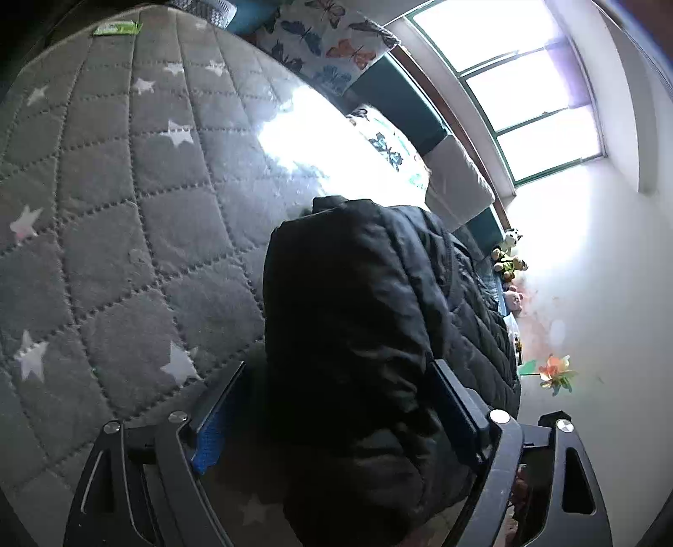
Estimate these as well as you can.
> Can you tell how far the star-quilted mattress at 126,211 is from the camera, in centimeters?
10.2 centimeters
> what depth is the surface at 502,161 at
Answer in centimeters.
172.7 centimeters
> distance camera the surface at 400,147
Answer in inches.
40.1 inches
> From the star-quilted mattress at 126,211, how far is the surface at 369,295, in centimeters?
13.6 centimeters
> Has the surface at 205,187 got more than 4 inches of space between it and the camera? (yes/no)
yes
